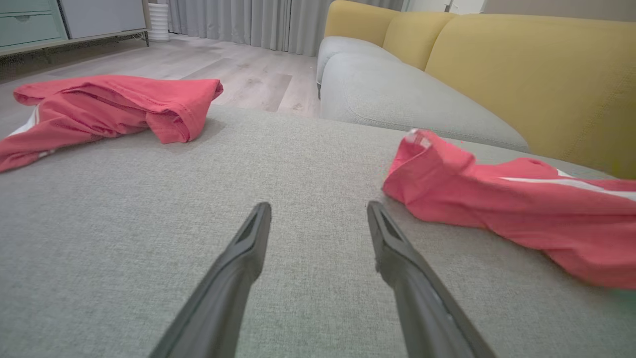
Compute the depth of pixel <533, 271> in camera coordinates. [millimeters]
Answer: It's roughly 204 mm from the lens.
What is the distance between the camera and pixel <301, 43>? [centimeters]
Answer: Maybe 333.3 cm.
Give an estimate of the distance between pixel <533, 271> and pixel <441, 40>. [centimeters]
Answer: Estimated: 158.4 cm.
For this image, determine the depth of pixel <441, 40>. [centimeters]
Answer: Pixel <441, 40> sits about 137.1 cm away.
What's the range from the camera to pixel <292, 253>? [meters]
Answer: I'd say 0.185 m.
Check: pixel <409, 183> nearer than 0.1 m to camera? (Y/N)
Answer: N
